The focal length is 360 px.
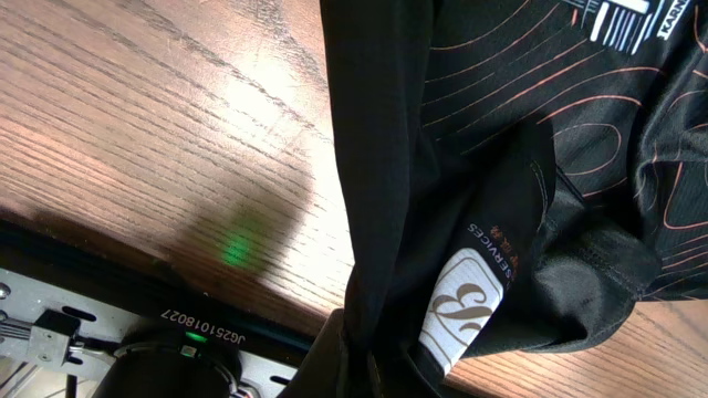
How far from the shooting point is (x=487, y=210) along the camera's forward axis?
15.1 centimetres

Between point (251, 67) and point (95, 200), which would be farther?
point (95, 200)

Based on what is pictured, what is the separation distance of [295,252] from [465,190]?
9.4cm

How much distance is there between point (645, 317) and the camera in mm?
220

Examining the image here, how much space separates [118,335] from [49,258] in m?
0.052

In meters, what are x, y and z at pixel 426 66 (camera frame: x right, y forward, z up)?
(0.027, 0.136, 0.050)

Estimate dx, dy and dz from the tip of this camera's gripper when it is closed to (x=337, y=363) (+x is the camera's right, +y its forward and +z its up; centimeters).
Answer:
(-0.2, -3.0, 0.4)

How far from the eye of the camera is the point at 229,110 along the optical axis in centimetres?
15.4

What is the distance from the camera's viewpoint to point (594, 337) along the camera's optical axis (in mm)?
205

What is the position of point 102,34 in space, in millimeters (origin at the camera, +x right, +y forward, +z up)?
(-99, 138, 64)

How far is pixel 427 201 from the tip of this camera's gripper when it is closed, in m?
0.078

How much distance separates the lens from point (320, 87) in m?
0.148

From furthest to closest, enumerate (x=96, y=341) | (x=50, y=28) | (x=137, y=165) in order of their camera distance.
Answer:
(x=96, y=341)
(x=137, y=165)
(x=50, y=28)

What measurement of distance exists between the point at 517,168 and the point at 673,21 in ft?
0.251

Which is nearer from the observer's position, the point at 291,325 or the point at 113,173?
the point at 113,173

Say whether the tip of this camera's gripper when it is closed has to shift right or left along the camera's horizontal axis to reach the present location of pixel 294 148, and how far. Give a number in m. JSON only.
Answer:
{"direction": "left", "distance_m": 0.027}

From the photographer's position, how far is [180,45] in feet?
0.461

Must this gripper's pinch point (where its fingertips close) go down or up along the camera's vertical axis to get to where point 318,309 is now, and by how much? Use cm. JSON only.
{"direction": "down", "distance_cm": 3.2}

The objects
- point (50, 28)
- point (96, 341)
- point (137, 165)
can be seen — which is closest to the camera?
point (50, 28)

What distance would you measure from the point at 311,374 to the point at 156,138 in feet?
0.463

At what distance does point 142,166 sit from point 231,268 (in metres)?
0.070

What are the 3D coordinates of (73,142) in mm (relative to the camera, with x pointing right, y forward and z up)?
(-128, 161, 26)

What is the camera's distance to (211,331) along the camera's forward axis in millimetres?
192

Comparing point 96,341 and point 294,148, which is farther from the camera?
point 96,341

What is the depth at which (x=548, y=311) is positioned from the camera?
0.649ft

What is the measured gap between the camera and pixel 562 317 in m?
0.200

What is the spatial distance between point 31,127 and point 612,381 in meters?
0.377
